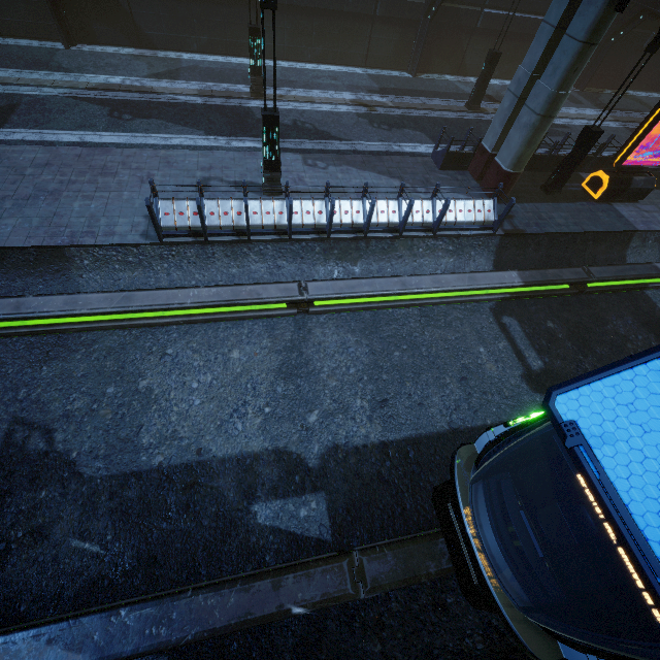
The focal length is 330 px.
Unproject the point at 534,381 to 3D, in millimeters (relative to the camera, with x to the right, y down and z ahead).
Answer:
(5883, 1467, 9484)

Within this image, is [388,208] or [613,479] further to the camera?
[388,208]

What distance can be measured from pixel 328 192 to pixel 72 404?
858 centimetres

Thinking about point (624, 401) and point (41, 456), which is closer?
point (624, 401)

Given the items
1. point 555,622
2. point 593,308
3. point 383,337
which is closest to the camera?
point 555,622

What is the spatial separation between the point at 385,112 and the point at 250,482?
673 inches

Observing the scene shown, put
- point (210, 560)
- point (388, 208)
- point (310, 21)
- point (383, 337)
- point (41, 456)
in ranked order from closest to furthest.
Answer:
point (210, 560), point (41, 456), point (383, 337), point (388, 208), point (310, 21)

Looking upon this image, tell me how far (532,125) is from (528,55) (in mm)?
2179

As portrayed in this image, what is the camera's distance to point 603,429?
10.6 feet

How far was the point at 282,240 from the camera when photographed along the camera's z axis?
10.0 m

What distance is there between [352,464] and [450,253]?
7822 mm

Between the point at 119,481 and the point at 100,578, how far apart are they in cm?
161

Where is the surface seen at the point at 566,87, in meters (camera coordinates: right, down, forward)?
(6.93, -7.11, 9.66)

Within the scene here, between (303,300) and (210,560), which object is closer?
(210,560)

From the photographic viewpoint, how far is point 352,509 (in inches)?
276

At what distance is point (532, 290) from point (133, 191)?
1354 centimetres

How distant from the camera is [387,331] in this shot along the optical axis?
984 centimetres

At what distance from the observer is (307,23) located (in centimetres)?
1725

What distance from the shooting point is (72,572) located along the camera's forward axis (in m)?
5.88

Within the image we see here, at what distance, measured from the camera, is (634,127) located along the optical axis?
63.2 ft

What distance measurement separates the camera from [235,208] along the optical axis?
377 inches

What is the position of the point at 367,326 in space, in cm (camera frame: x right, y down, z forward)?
(112, -11, 986)

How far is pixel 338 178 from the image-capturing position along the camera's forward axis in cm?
1223
